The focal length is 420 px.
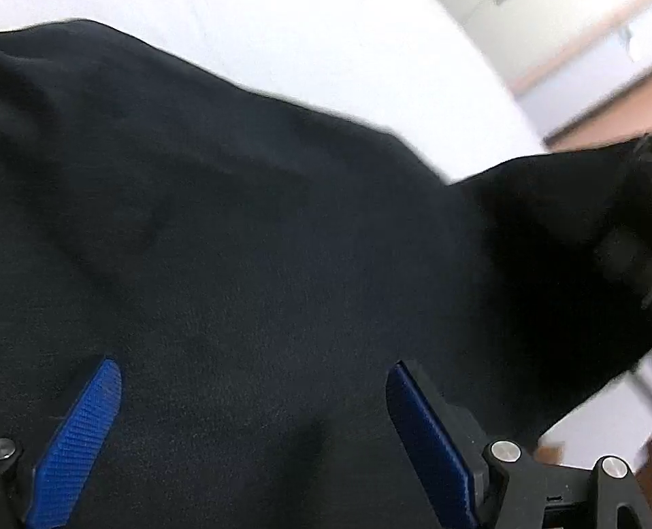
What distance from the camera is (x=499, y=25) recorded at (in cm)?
190.9

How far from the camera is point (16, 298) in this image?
0.10 metres

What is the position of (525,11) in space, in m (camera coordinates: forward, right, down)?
(1.818, 1.174, -1.359)

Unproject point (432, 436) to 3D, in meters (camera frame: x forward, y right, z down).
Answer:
(0.092, 0.027, 0.041)

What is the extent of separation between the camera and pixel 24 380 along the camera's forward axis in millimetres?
95

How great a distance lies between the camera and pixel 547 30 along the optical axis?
1817 millimetres

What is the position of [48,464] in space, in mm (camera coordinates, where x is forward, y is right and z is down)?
(60, -51, 39)

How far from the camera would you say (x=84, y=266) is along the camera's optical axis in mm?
121

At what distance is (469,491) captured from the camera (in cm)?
7.2

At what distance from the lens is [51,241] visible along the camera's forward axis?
117 millimetres

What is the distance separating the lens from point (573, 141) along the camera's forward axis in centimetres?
221.6

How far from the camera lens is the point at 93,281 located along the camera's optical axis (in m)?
0.12

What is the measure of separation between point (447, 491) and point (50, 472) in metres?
0.08
